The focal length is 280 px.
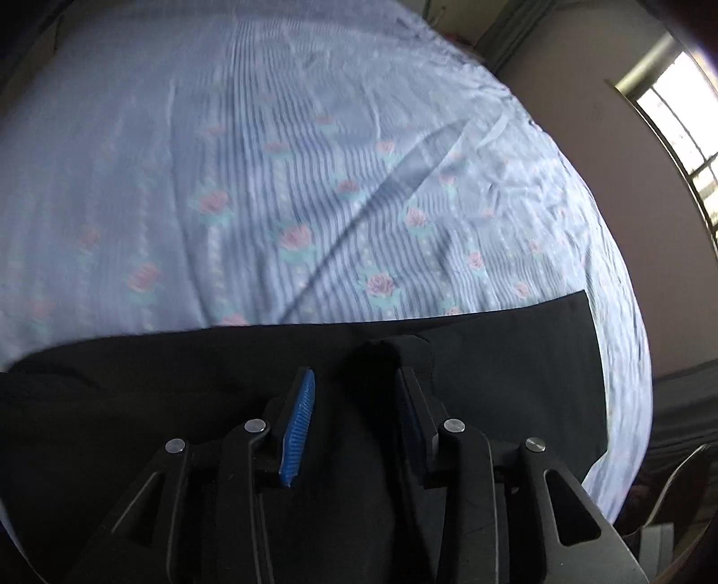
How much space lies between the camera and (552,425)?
0.629ft

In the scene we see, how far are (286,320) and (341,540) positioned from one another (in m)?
0.132

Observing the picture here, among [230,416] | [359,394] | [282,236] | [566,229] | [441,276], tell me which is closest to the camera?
[230,416]

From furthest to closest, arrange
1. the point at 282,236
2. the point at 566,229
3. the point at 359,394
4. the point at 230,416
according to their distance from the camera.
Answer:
the point at 566,229
the point at 282,236
the point at 359,394
the point at 230,416

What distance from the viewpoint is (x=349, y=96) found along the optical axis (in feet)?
0.825

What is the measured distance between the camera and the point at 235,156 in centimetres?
17.9

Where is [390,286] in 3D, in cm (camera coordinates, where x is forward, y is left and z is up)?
(18.6, -2.4, 1.2)

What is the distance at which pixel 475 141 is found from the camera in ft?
1.011

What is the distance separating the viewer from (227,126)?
0.609 ft

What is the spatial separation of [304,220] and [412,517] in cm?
20.5

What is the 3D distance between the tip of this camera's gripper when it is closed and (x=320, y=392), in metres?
0.026

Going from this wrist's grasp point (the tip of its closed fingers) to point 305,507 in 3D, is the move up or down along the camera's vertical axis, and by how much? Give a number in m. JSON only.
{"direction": "down", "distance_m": 0.072}

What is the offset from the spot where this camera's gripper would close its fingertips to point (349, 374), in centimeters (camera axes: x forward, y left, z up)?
(2.0, 0.3, -0.4)

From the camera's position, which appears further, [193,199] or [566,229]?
[566,229]

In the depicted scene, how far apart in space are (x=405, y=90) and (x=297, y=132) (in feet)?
0.718

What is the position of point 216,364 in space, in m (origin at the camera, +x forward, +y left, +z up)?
(0.127, 0.071, -0.031)

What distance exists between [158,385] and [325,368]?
0.305ft

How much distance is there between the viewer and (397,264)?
0.194 metres

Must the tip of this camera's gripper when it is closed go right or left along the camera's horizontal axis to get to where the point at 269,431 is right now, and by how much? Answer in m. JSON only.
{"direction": "left", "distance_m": 0.026}

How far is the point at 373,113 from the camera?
25.1 cm

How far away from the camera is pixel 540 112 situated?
1.043m

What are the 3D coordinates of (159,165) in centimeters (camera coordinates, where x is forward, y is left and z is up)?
(15.6, 15.4, 10.8)

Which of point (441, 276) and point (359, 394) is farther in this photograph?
point (441, 276)

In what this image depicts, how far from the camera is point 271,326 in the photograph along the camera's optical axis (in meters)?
0.145

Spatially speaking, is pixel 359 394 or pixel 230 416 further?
pixel 359 394

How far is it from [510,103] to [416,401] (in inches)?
31.85

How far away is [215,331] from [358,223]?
0.402ft
